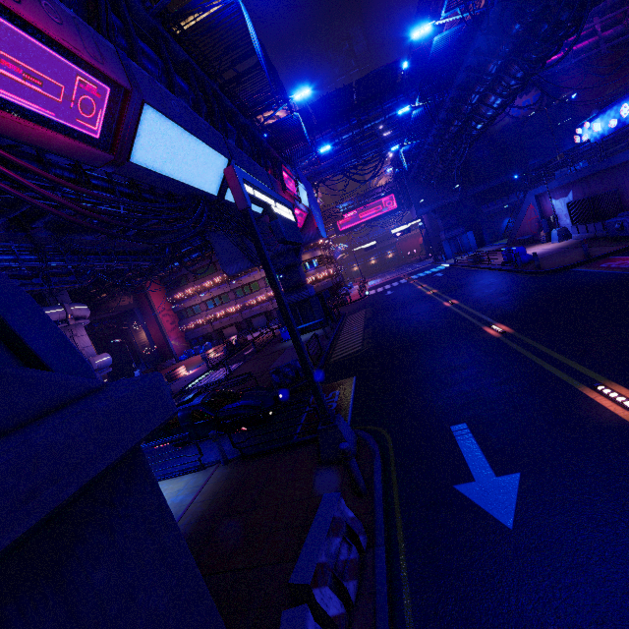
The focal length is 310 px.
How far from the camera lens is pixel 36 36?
496cm

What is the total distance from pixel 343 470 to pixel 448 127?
26.8 m

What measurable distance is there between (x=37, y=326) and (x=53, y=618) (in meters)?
4.32

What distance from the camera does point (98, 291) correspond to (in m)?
35.1

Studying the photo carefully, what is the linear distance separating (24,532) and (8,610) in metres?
0.49

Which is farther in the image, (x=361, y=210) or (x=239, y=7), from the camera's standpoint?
(x=361, y=210)

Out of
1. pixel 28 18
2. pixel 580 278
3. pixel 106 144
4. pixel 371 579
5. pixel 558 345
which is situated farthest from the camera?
pixel 580 278

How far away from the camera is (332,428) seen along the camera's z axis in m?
7.49

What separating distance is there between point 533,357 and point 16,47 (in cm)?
1296

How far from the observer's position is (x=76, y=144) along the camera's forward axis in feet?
20.4

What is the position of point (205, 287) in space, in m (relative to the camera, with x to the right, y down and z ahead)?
(-15.87, -3.95, 45.97)

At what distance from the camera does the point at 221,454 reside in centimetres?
934

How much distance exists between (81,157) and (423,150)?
3168 cm

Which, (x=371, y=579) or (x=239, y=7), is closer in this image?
(x=371, y=579)

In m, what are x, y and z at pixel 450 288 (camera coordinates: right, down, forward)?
(10.44, -2.00, 24.12)

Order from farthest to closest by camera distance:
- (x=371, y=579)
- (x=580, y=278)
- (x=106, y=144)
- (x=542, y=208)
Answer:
(x=542, y=208) > (x=580, y=278) > (x=106, y=144) > (x=371, y=579)

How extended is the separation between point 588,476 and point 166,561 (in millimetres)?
6029

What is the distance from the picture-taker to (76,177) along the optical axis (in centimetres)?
1040

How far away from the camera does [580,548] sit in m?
4.02

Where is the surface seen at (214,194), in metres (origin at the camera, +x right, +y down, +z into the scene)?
(-3.71, -4.48, 11.70)

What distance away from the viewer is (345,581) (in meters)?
4.18

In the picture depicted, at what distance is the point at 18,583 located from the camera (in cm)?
183

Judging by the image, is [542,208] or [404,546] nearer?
[404,546]
